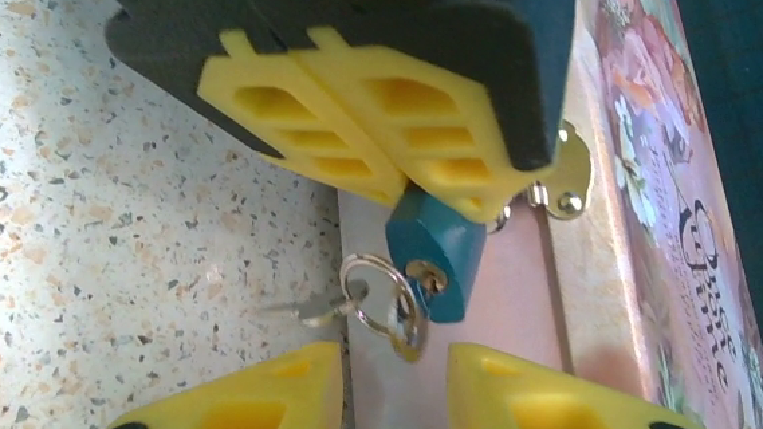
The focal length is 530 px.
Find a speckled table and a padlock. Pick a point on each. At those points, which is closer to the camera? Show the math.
Speckled table: at (117, 250), depth ≈ 13.2 cm
Padlock: at (435, 250), depth ≈ 9.1 cm
Comparison: 9.1 < 13.2
Answer: padlock
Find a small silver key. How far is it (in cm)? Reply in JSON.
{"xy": [309, 311], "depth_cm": 16.2}
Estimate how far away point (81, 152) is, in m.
0.131
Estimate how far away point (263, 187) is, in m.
0.167
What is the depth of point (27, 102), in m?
0.125
